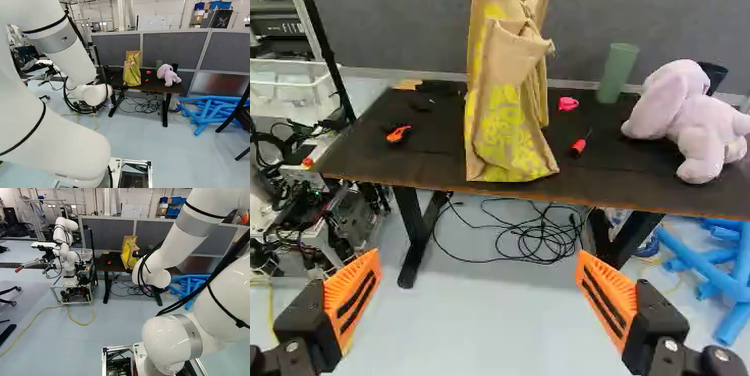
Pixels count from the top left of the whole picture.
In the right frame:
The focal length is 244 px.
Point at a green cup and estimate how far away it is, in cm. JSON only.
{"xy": [617, 72], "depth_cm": 81.9}
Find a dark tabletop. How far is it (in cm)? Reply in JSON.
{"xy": [394, 161], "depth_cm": 61.2}
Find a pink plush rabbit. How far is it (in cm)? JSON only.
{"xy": [690, 122], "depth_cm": 56.0}
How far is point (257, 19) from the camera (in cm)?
260.5
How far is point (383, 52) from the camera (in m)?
1.070
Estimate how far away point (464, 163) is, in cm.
60.8
